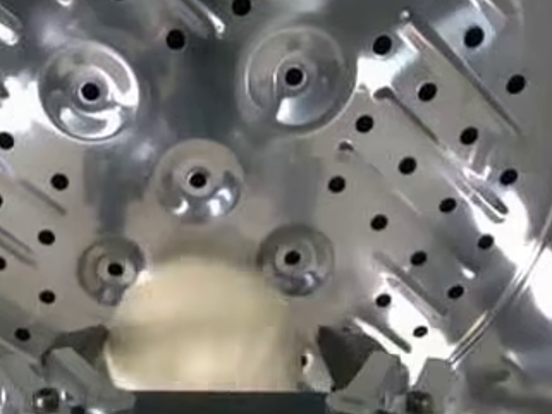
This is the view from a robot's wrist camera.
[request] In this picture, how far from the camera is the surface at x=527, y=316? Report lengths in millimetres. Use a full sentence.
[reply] Along the camera's viewing axis, the surface at x=527, y=316 is 237 millimetres out.
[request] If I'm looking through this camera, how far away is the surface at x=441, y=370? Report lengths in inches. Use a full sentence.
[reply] The camera sees the surface at x=441, y=370 at a depth of 7.0 inches.
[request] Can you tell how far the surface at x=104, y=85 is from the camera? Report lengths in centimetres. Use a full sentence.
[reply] The surface at x=104, y=85 sits 19.2 centimetres from the camera.
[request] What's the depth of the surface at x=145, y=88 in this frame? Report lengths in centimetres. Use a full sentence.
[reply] From where the picture was taken, the surface at x=145, y=88 is about 19.5 centimetres away.
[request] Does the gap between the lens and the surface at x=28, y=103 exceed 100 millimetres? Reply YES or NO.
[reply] YES
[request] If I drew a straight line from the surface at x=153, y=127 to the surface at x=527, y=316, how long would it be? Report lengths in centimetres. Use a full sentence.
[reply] The surface at x=153, y=127 and the surface at x=527, y=316 sit about 16.3 centimetres from each other.
